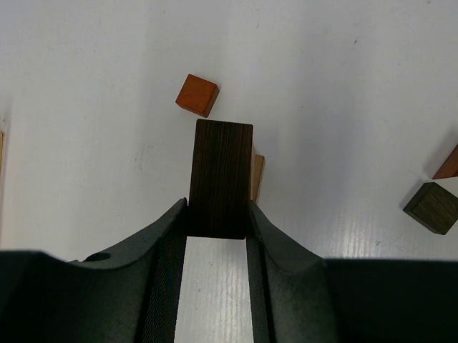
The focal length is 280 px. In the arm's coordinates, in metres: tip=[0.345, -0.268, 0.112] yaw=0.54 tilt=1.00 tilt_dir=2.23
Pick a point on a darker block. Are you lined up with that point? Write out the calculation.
Darker block: pixel (433, 206)
Spot straight below the gripper: (216, 206)
Offset right in the picture ~ 0.148 m
Offset up in the picture ~ 0.001 m
Picture right, in the arm's axes = (cos(yaw), sin(yaw)) = (cos(0.54), sin(0.54)) = (0.858, 0.514)
Picture up, in the arm's axes = (-sin(yaw), cos(yaw)) = (-0.514, 0.858)
Move = offset right * picture right + offset up * picture up = 0.148 * (0.858, 0.514) + 0.001 * (-0.514, 0.858) = (0.126, 0.077) m
New position = tip + move = (0.345, -0.268) + (0.126, 0.077) = (0.471, -0.191) m
Length of the move = sqrt(0.126**2 + 0.077**2) = 0.148 m
Lined up (within 0.02 m)? 0.148 >= 0.02, so no
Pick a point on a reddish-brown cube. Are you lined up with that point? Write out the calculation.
Reddish-brown cube: pixel (197, 94)
Spot straight below the gripper: (216, 206)
Offset right in the picture ~ -0.039 m
Offset up in the picture ~ 0.099 m
Picture right, in the arm's axes = (cos(yaw), sin(yaw)) = (cos(0.54), sin(0.54)) = (0.858, 0.514)
Picture up, in the arm's axes = (-sin(yaw), cos(yaw)) = (-0.514, 0.858)
Move = offset right * picture right + offset up * picture up = -0.039 * (0.858, 0.514) + 0.099 * (-0.514, 0.858) = (-0.084, 0.065) m
New position = tip + move = (0.345, -0.268) + (-0.084, 0.065) = (0.261, -0.203) m
Length of the move = sqrt((-0.084)**2 + 0.065**2) = 0.106 m
Lined up (within 0.02 m)? 0.106 >= 0.02, so no
